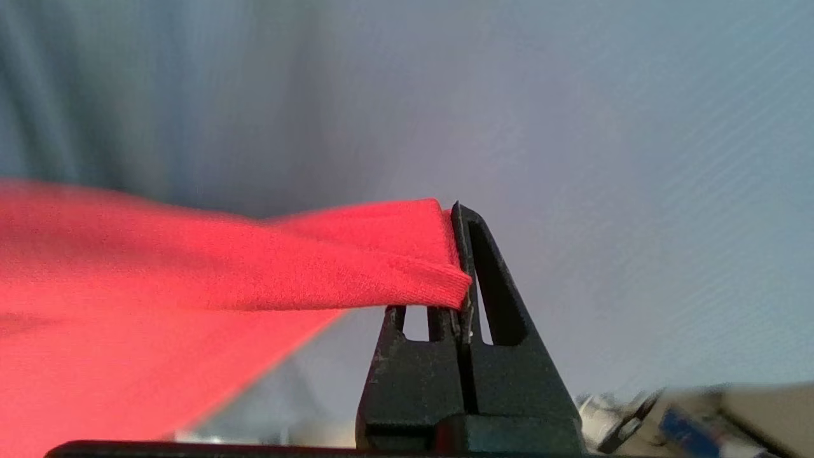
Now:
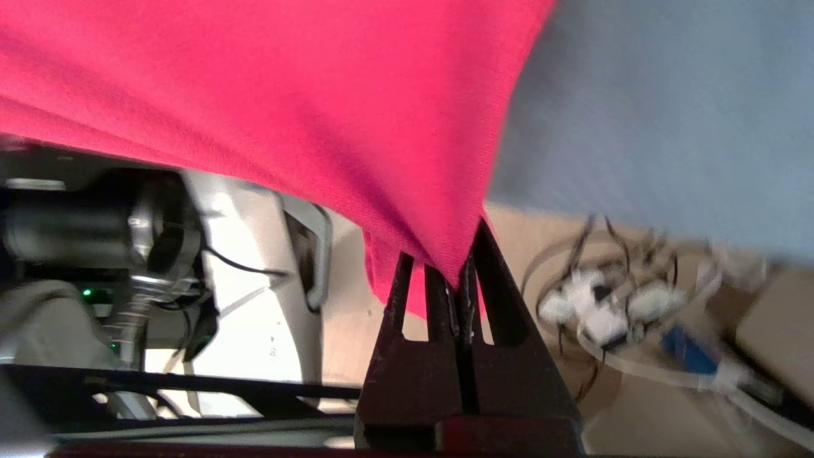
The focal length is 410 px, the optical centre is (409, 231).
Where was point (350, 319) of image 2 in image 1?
out of view
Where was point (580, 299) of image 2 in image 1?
hidden
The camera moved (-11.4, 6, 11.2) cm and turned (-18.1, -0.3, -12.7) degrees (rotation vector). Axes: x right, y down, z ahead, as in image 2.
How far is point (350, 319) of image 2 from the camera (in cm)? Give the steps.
In image 1: out of view, so can't triangulate
Estimated depth ~ 96.2 cm
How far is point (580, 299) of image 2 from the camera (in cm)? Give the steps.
In image 1: hidden, so can't triangulate
Estimated depth ~ 102.6 cm
